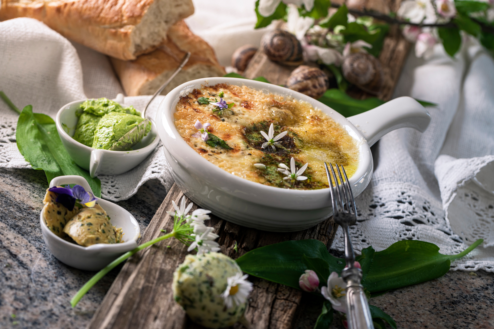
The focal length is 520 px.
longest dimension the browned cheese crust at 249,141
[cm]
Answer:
13.3
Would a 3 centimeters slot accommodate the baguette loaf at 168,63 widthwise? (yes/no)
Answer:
no
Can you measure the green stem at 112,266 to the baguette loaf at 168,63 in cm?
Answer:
27.0
